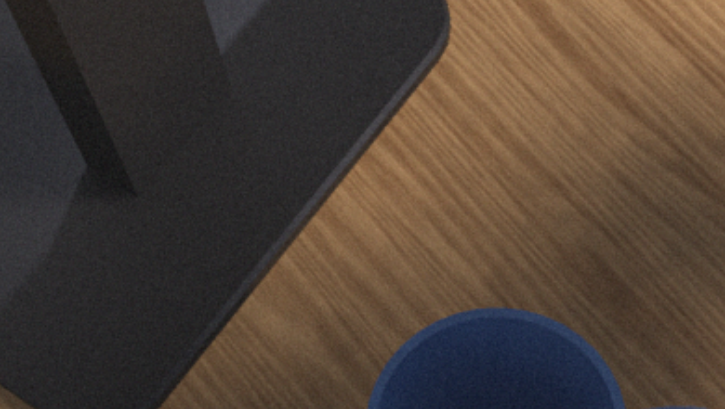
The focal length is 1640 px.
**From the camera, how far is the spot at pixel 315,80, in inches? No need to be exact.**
24

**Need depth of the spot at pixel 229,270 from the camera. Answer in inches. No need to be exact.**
23

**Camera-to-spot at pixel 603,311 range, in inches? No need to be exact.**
22

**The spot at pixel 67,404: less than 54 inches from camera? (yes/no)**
yes

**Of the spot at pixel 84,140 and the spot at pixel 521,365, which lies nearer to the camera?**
spot at pixel 521,365

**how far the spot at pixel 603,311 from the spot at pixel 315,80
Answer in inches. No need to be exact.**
5

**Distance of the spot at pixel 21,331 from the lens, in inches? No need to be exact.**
23

